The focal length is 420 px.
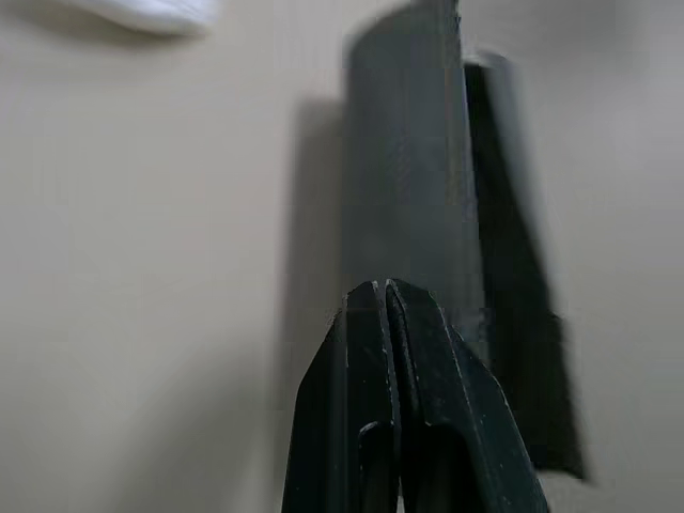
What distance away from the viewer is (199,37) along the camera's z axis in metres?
0.196

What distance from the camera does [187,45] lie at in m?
0.194

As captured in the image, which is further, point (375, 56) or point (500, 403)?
point (375, 56)

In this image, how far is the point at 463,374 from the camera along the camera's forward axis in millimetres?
64

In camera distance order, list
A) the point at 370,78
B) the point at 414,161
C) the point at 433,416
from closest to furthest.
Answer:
the point at 433,416, the point at 414,161, the point at 370,78

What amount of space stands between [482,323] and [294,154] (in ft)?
0.361

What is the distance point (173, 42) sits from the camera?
0.635ft

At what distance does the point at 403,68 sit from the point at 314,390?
0.113 m

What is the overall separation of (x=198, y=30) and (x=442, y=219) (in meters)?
0.160

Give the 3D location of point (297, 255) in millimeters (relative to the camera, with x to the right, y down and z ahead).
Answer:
(-16, -2, 160)

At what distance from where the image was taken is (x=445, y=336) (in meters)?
0.070

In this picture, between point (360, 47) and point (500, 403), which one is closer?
point (500, 403)

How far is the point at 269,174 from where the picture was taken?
0.565 feet

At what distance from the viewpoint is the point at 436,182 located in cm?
11.9

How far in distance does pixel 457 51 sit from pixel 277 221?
8.5cm

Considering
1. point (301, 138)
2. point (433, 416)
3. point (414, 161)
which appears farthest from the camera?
point (301, 138)

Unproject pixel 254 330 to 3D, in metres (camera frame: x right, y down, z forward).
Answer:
(-0.030, 0.025, 0.148)

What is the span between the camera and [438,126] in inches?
4.88

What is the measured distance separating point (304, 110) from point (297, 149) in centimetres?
2.1

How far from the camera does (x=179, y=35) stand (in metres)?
0.195

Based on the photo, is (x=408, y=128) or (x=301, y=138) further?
(x=301, y=138)

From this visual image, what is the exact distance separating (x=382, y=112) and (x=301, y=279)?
6.5 centimetres

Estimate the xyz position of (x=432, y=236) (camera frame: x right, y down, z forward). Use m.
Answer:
(0.024, -0.006, 0.114)
